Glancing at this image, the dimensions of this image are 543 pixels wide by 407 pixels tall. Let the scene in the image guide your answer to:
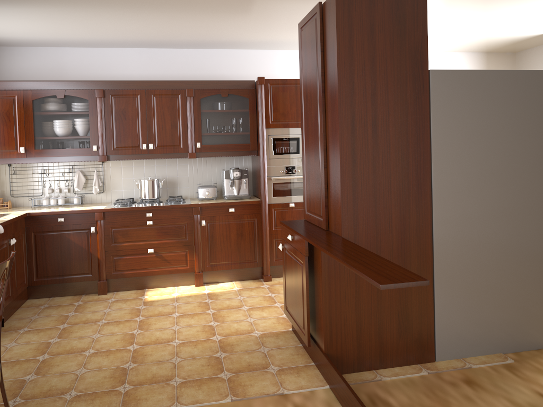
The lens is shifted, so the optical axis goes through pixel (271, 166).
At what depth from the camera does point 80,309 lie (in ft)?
13.1

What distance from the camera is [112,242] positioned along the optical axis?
14.6ft

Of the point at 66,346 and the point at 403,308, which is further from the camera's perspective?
the point at 66,346

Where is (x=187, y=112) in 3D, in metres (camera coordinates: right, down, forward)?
(-0.84, -0.54, 4.66)

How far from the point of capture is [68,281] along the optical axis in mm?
4371

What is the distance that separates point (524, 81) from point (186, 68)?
3.37m

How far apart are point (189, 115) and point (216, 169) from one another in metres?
0.80

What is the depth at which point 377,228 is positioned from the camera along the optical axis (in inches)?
107

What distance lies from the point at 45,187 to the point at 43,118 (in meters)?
0.83

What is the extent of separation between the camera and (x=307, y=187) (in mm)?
3266

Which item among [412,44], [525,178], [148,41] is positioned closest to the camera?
[412,44]

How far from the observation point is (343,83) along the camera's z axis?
2656mm

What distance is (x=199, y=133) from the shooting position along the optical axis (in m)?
4.70

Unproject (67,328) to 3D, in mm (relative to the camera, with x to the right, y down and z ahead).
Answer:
(-1557, 1237, 3570)

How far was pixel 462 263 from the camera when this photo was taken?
2.84 m

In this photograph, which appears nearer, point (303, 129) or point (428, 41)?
point (303, 129)

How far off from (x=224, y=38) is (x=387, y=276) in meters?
3.47

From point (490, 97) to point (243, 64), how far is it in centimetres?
299

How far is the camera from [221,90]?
4.73m

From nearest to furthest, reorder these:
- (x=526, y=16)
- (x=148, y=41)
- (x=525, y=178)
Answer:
1. (x=525, y=178)
2. (x=526, y=16)
3. (x=148, y=41)

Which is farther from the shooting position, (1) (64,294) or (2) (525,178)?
(1) (64,294)

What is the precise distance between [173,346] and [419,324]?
162 cm

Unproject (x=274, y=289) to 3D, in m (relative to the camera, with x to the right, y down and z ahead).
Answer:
(0.03, 1.16, 4.40)
